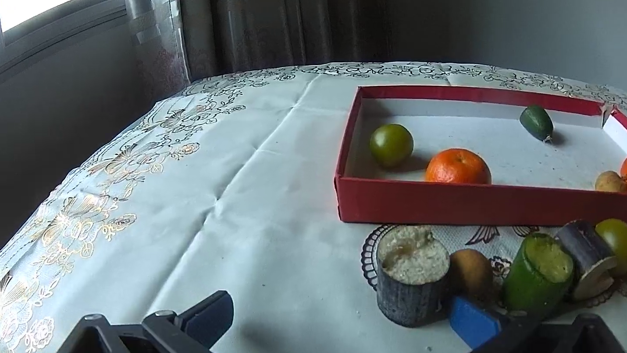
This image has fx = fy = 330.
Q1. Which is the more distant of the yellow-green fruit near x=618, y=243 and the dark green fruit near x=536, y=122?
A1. Comparing the yellow-green fruit near x=618, y=243 with the dark green fruit near x=536, y=122, the object at greater depth is the dark green fruit.

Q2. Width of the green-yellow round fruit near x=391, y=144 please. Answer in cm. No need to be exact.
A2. A grasp on the green-yellow round fruit near x=391, y=144 requires a jaw opening of about 3 cm.

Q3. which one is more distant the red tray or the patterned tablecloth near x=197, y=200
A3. Between the red tray and the patterned tablecloth, the more distant from the lens is the patterned tablecloth.

